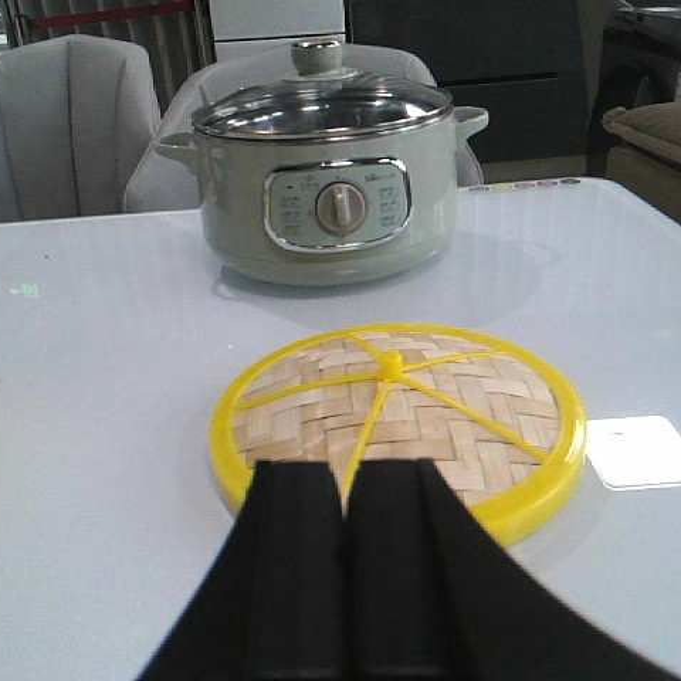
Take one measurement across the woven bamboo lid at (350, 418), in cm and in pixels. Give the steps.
Actual span ≈ 21.3 cm
Opposite edges: (220, 402), (582, 449)
Span in pixels = sqrt((582 - 220)^2 + (449 - 402)^2) = 365 px
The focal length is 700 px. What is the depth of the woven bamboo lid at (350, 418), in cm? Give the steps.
Distance from the camera = focal length * actual span / span in pixels = 700 * 21.3 / 365 = 40.8 cm
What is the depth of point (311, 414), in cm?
39.5
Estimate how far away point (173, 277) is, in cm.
67.7
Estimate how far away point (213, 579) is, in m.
0.084
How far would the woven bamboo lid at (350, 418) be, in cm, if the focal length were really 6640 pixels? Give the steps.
Distance from the camera = focal length * actual span / span in pixels = 6640 * 21.3 / 365 = 387.5 cm
